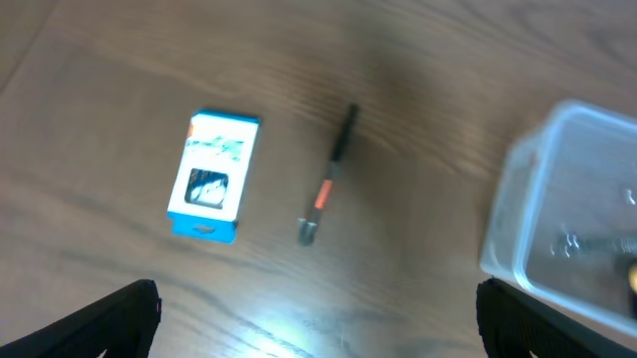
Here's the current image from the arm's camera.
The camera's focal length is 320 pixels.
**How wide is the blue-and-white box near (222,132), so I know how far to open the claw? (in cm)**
Best guess: 7.7 cm.

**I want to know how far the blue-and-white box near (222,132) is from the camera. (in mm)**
386 mm.

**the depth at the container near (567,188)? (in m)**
Looks like 0.394 m.

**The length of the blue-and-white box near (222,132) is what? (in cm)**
Around 15.1 cm, longest side.

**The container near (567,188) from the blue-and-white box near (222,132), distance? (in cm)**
42.7 cm or so.

